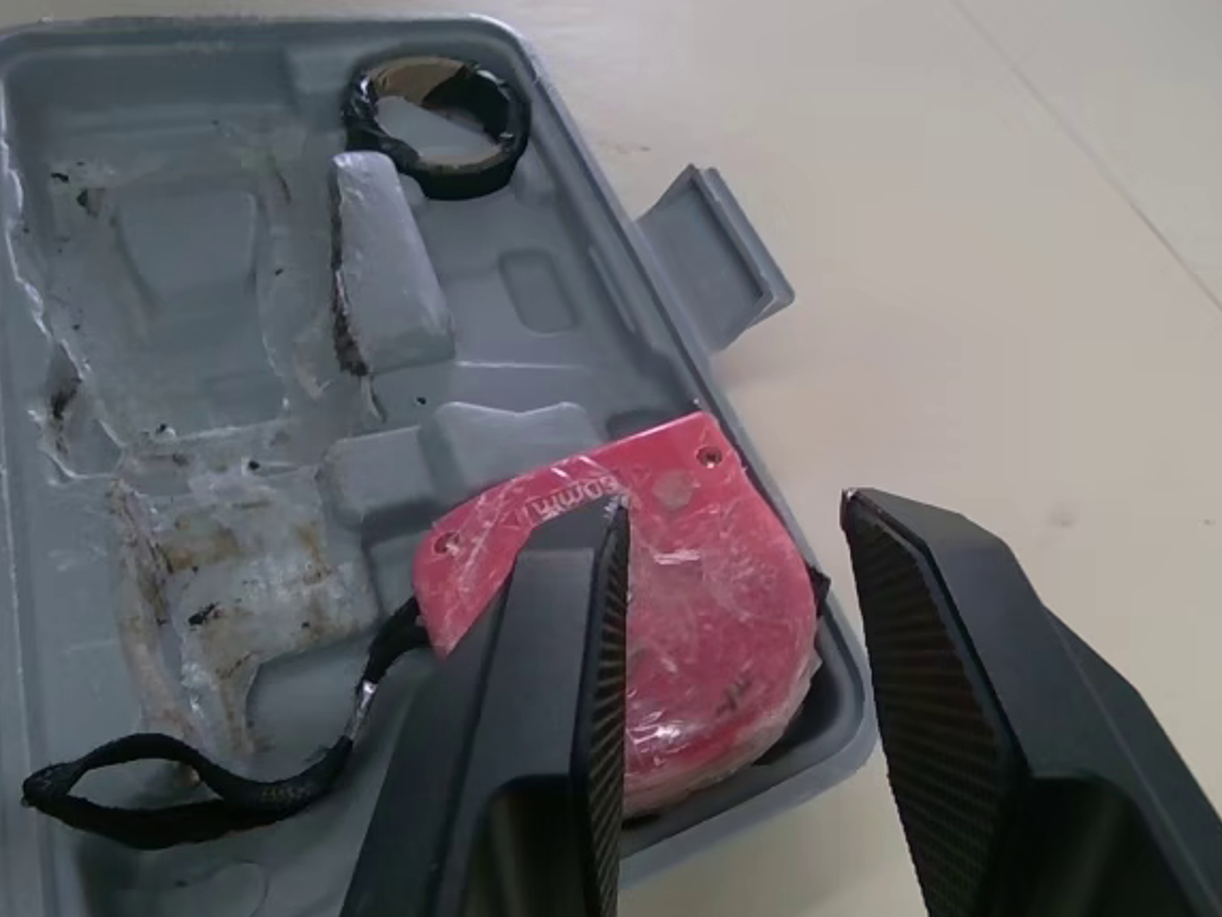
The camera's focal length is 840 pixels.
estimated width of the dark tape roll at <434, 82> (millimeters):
42
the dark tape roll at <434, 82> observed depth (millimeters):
210
